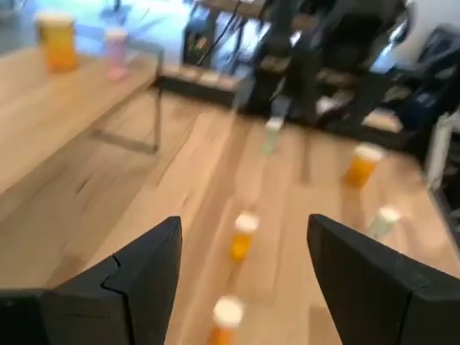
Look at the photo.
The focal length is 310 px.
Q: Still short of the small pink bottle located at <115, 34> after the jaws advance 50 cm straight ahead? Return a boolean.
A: false
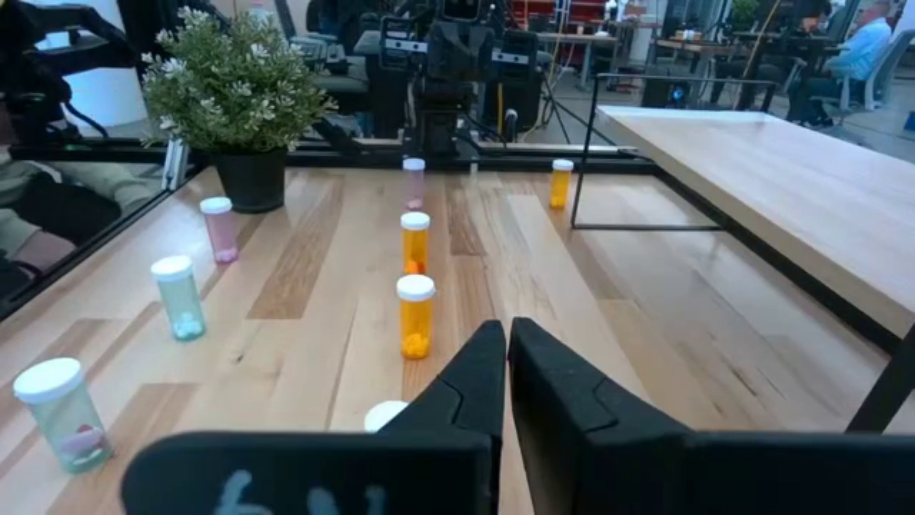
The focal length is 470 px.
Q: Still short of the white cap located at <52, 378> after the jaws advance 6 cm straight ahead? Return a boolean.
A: true
